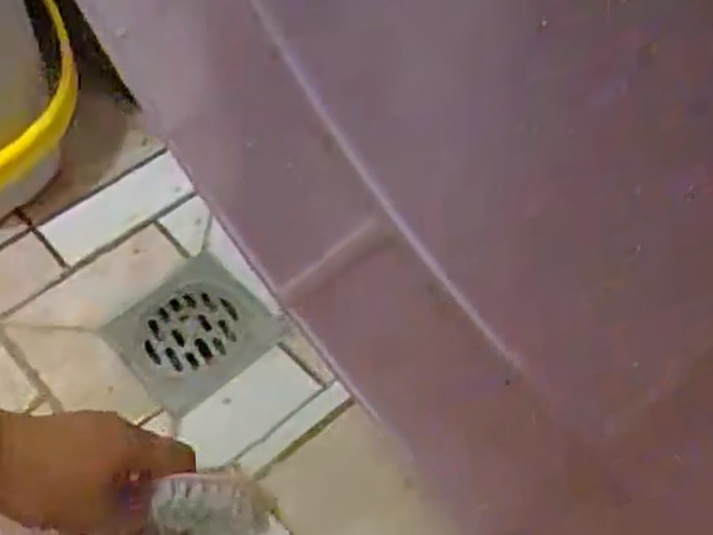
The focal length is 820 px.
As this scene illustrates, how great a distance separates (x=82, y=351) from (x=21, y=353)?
1.77 inches

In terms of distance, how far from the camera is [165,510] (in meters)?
0.485

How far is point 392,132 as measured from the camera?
2.206 ft

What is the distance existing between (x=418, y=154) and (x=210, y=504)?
334 mm

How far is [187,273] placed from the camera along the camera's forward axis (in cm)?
66.1

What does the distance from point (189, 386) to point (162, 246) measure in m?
0.130

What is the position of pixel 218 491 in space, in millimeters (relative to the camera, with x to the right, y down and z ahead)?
(-82, 133, 486)

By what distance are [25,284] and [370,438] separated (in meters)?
0.304

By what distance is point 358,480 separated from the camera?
53.6cm

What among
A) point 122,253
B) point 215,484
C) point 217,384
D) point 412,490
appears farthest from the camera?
point 122,253

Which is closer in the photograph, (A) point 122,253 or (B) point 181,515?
(B) point 181,515

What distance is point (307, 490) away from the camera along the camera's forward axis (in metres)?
0.535

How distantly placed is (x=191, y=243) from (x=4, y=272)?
14.7 centimetres

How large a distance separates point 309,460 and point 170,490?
0.329 feet

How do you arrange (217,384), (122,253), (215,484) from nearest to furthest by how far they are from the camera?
(215,484) < (217,384) < (122,253)

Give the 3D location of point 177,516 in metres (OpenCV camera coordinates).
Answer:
(-0.107, 0.149, 0.487)

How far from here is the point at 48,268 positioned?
64.4 centimetres

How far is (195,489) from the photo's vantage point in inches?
19.03

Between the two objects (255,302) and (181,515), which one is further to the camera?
(255,302)

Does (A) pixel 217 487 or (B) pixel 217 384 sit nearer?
(A) pixel 217 487

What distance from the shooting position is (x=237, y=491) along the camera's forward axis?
0.487m

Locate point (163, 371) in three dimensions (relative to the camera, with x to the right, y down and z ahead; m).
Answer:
(-0.142, 0.077, 0.602)

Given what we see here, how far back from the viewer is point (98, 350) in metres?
0.611
